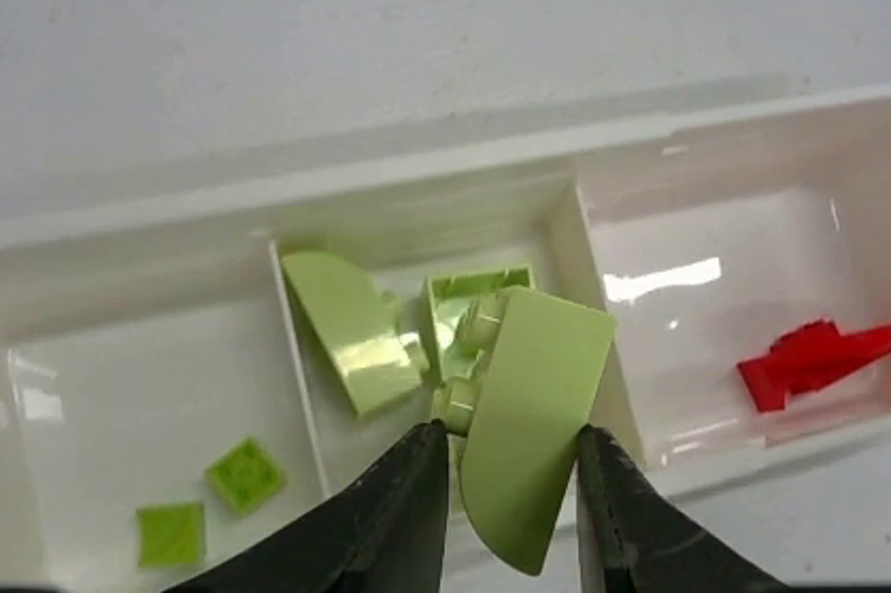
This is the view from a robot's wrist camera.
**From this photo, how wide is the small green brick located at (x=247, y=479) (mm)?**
17

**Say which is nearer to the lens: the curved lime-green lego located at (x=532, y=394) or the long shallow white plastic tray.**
curved lime-green lego

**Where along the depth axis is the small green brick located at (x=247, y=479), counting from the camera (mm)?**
232

